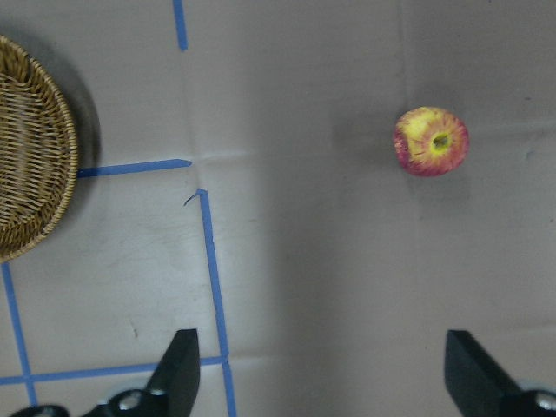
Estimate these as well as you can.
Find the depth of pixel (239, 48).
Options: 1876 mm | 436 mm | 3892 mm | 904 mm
436 mm
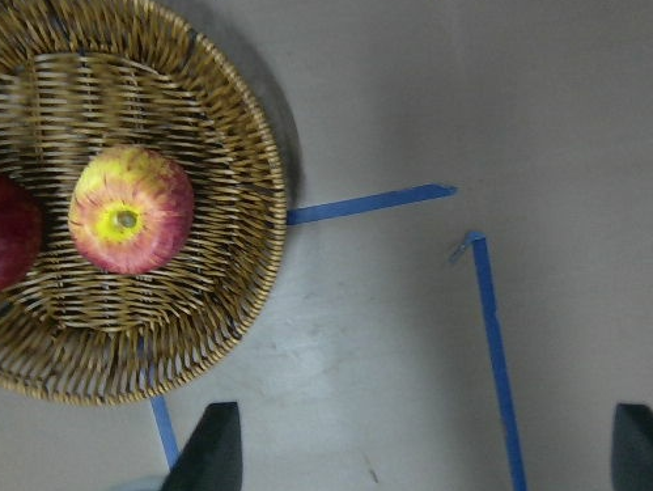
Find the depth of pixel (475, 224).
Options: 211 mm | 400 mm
400 mm
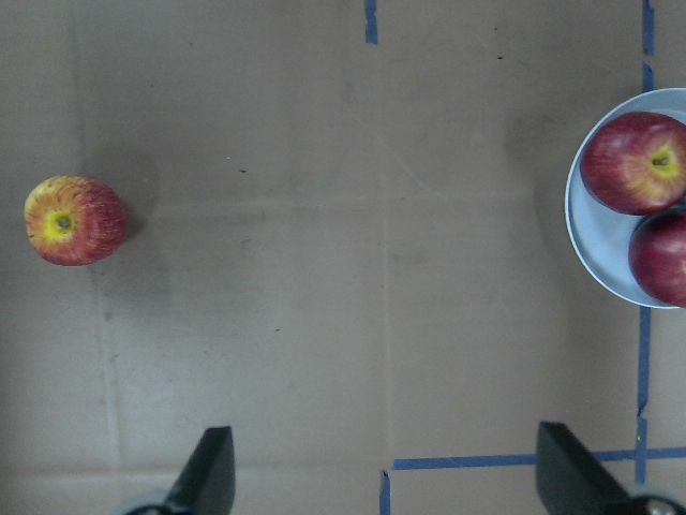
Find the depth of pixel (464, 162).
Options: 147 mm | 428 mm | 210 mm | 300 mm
428 mm
